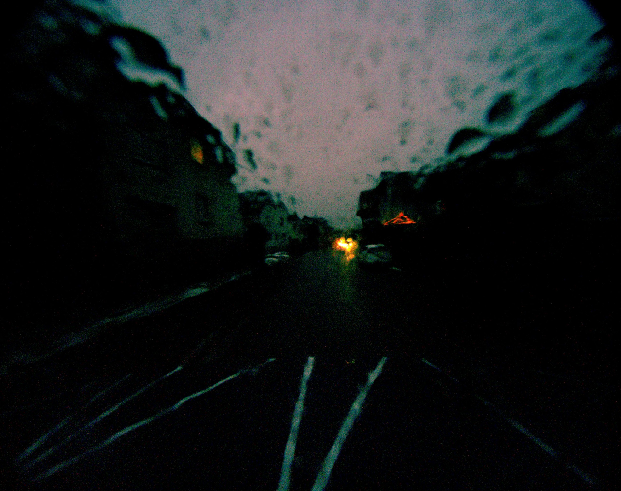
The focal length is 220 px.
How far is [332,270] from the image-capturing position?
14.4 metres

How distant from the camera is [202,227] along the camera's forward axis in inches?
454

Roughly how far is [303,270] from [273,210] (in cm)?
2368

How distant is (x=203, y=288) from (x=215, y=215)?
6.51 meters

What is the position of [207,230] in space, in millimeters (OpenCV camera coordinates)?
(-5764, -933, 12009)

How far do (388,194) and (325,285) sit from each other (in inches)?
1126

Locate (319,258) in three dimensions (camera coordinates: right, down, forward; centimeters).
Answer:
(95, 135, 2757)

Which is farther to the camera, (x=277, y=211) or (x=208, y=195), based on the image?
(x=277, y=211)

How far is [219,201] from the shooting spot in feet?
45.7

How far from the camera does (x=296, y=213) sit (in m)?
63.2

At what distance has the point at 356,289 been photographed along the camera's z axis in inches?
331

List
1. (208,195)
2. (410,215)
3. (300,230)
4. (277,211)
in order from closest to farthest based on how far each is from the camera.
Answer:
1. (208,195)
2. (410,215)
3. (277,211)
4. (300,230)

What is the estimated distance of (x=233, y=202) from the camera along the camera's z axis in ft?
54.9

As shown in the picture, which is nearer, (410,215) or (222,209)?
(222,209)

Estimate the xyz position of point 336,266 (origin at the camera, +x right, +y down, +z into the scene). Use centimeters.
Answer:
(192, 146, 1725)

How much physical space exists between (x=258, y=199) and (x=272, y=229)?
536cm

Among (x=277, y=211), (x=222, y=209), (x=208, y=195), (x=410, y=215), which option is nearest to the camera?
(x=208, y=195)

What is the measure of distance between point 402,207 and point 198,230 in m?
26.0

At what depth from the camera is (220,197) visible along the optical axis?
1421 cm

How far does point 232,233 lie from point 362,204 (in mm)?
37045

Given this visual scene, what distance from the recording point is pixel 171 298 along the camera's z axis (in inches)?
259

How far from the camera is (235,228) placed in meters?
17.0
